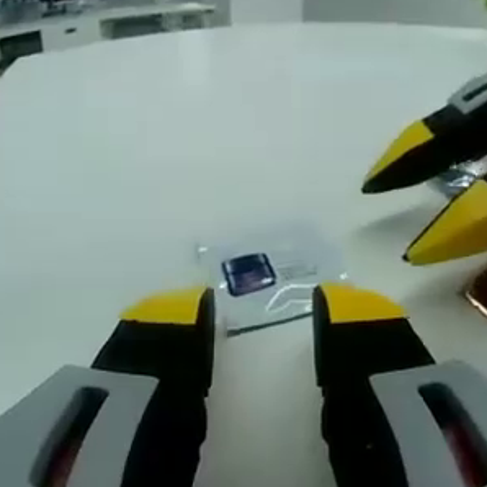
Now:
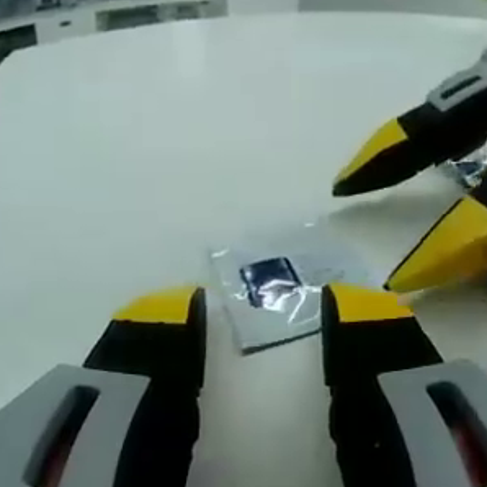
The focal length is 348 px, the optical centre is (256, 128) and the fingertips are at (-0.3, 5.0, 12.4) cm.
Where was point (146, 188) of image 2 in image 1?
[144, 189]
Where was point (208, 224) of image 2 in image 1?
[207, 227]
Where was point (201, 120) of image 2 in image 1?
[200, 126]
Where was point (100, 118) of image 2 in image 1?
[104, 124]
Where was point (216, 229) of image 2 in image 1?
[214, 231]
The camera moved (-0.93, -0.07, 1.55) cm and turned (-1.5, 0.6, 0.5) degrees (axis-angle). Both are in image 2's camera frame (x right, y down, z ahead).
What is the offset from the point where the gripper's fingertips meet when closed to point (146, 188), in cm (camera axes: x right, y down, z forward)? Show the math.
Match in image 1: (144, 189)
Lens distortion: small
With the camera's turn undone = (144, 189) rotated by (1.5, -0.6, -0.5) degrees = (141, 181)
Parallax in y = 181 - 188 = -7 px, too small to triangulate
Depth by eye: about 18.7 cm
Right of the camera: about -6.2 cm
Down from the camera: about 3.4 cm
Offset = (right, down, depth) - fingertips = (-6.2, 3.4, 18.7) - (-0.3, 5.0, 12.4) = (-5.9, -1.6, 6.3) cm
Between the fingers? no
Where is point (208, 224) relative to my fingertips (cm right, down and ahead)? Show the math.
Match in image 1: (207, 227)
Lens distortion: small
With the camera's turn undone = (207, 227) rotated by (1.5, -0.6, -0.5) degrees = (204, 218)
Parallax in y = 218 - 224 = -6 px, too small to triangulate
Depth by eye: about 16.2 cm
Right of the camera = (x - centre x) * depth / focal length = (208 - 256) * 16.2 / 348 = -2.2 cm
Down from the camera = (y - centre y) * depth / focal length = (224 - 128) * 16.2 / 348 = 4.5 cm
Offset = (right, down, depth) - fingertips = (-2.2, 4.5, 16.2) - (-0.3, 5.0, 12.4) = (-1.9, -0.5, 3.8) cm
Between the fingers? no
